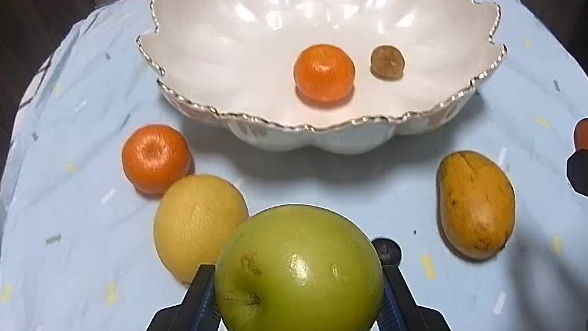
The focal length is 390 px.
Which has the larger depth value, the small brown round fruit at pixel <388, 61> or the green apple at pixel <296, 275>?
the small brown round fruit

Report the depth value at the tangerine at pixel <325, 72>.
27.2 centimetres

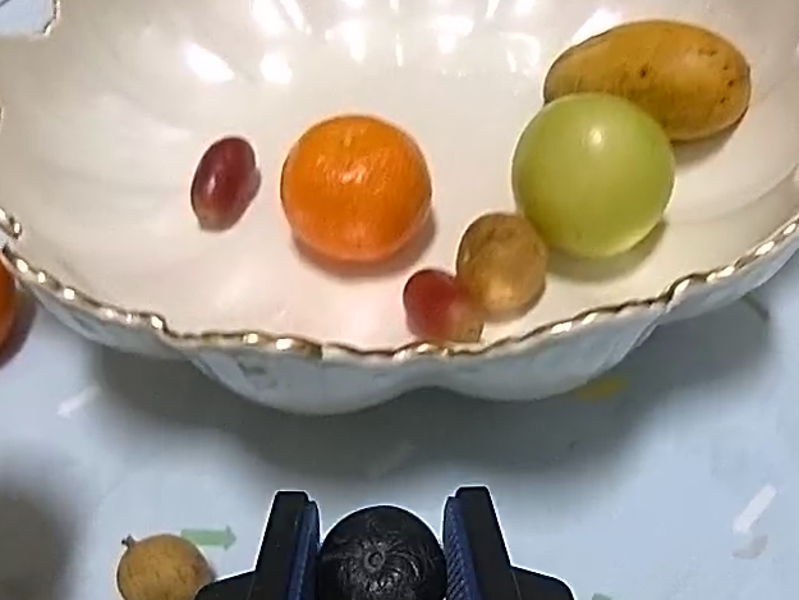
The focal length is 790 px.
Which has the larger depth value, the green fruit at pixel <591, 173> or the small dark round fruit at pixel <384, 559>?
the green fruit

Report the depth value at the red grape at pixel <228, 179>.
25.4 centimetres

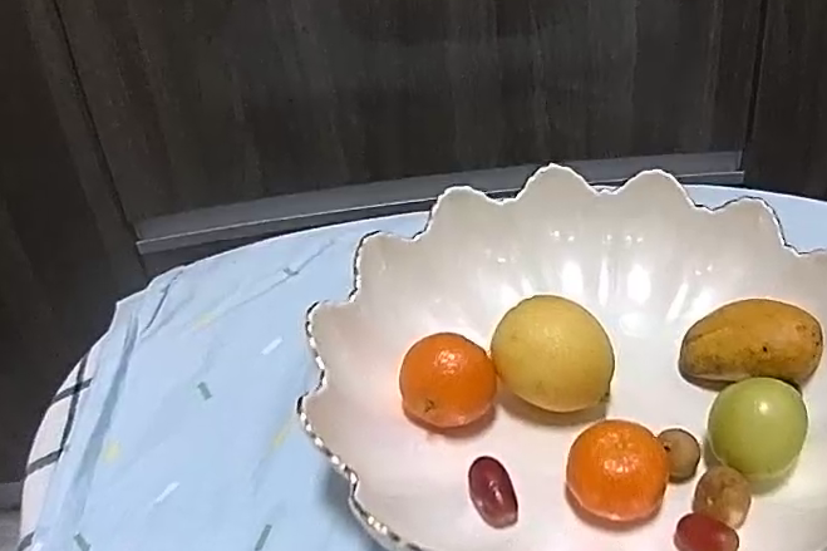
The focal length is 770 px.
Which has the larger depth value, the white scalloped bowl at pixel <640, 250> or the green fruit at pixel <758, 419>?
the white scalloped bowl

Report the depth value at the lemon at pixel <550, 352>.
36.1 centimetres

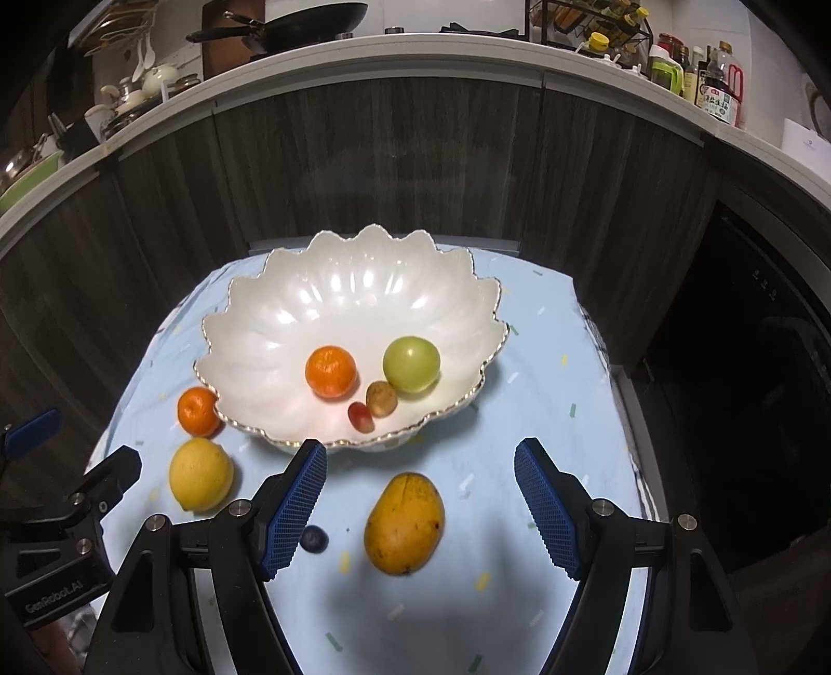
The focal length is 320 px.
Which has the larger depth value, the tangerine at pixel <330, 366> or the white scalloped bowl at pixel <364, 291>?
the white scalloped bowl

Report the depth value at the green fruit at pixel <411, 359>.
25.5 centimetres

